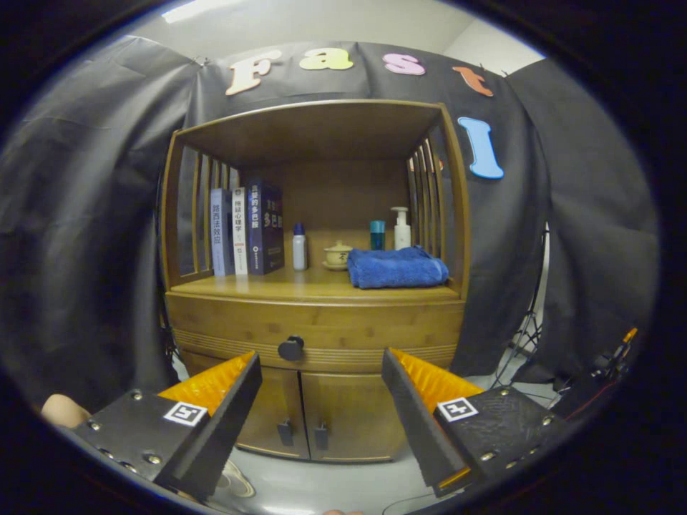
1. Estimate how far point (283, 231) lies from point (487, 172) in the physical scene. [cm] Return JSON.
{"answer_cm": 84.5}
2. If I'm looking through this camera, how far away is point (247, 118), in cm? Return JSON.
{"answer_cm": 37.2}
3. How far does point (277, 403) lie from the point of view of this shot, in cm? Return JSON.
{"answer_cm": 39.9}
